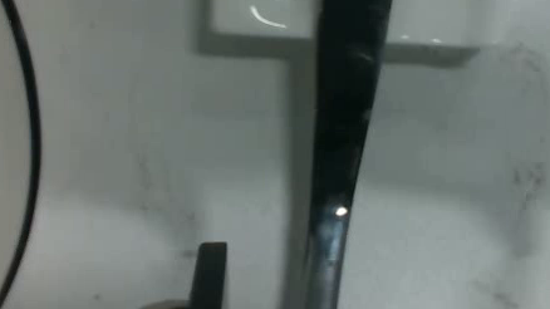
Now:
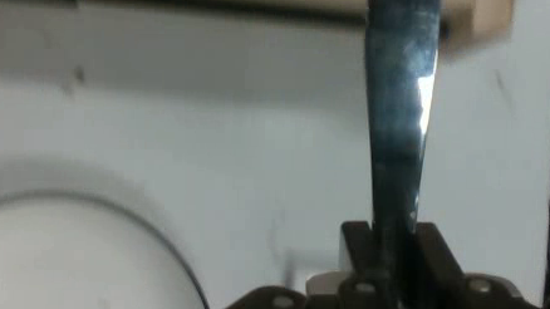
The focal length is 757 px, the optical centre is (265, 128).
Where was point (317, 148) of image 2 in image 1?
out of view
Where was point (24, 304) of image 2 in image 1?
out of view
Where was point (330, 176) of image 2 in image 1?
out of view
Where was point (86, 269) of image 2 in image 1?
out of view
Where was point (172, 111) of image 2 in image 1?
out of view
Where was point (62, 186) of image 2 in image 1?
out of view
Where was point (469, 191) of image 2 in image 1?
out of view
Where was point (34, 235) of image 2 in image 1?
out of view
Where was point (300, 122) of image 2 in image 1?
out of view
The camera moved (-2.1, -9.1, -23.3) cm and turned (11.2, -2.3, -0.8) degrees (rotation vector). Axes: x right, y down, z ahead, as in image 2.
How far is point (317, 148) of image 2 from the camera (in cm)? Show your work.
Same point in image 1: out of view, so can't triangulate
Depth ~ 44.5 cm
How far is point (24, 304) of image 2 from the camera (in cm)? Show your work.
Same point in image 1: out of view, so can't triangulate
Depth ~ 43.7 cm
